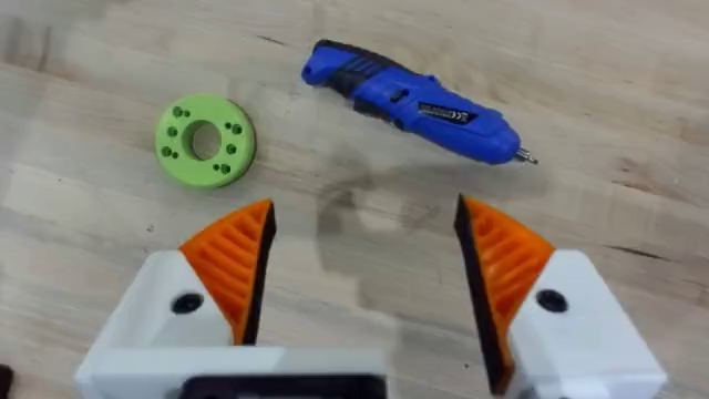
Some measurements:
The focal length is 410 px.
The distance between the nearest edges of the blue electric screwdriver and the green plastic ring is 6 centimeters.
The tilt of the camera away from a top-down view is 2 degrees.
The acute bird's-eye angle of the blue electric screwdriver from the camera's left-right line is 25 degrees.
